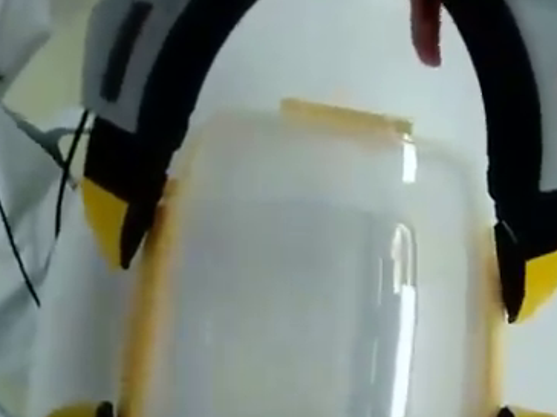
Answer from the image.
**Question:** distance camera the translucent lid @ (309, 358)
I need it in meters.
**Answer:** About 0.167 m from the camera.

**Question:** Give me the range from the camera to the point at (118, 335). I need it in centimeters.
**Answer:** Somewhere near 17.2 cm.

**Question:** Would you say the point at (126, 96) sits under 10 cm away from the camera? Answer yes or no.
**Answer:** Yes.

